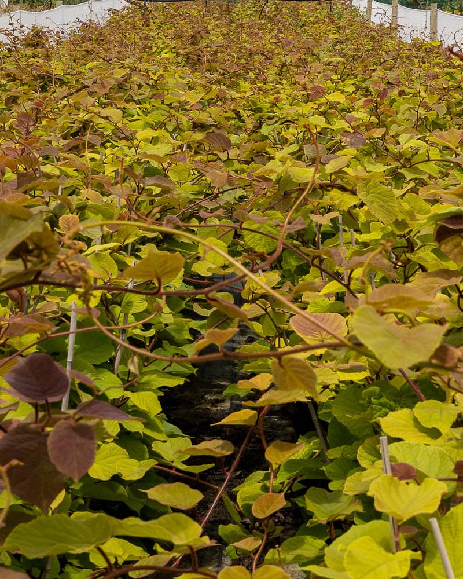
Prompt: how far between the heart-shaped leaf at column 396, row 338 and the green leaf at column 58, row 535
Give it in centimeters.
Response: Approx. 55.7 cm.

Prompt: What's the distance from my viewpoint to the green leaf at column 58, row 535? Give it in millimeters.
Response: Approx. 1372 mm.

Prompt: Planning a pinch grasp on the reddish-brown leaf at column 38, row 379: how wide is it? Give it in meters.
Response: Approx. 0.094 m.

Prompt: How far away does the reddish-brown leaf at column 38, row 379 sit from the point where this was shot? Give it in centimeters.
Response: Approx. 140.7 cm.

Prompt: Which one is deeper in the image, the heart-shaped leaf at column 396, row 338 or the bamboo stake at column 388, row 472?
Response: The bamboo stake.

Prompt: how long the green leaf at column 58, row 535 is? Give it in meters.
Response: Approx. 0.153 m.

